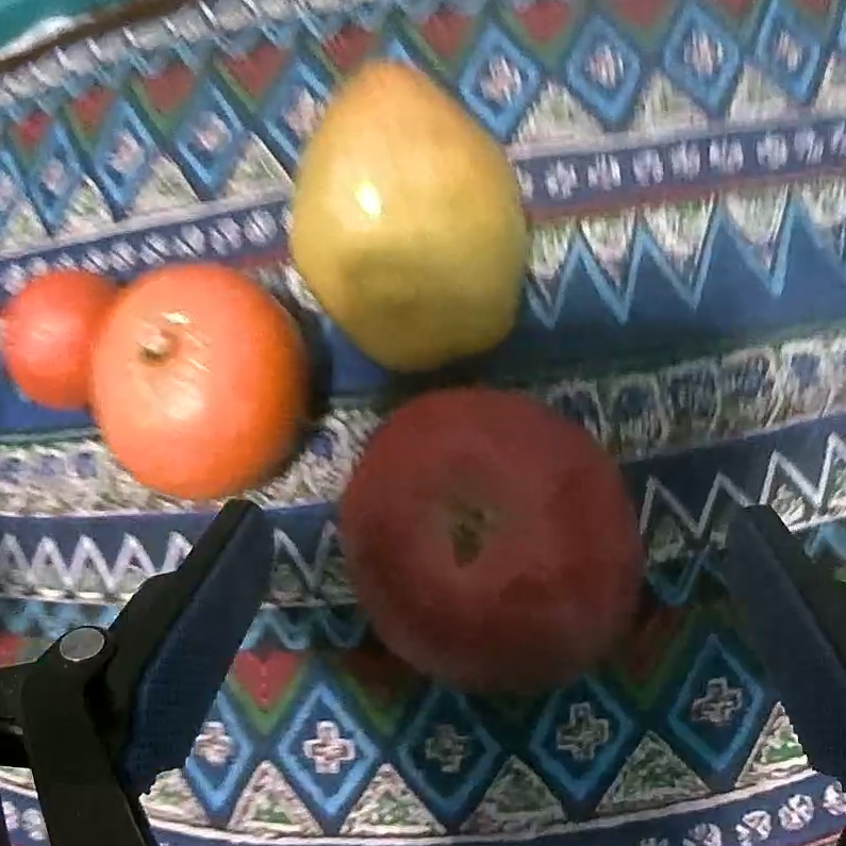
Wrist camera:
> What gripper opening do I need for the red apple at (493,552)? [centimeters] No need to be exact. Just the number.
6
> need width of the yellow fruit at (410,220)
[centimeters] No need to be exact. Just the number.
7
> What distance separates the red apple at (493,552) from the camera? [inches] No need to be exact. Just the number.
5
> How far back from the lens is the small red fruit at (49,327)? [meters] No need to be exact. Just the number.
0.16
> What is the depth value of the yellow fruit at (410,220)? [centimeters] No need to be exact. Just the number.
15
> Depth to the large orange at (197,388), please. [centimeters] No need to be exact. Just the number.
14
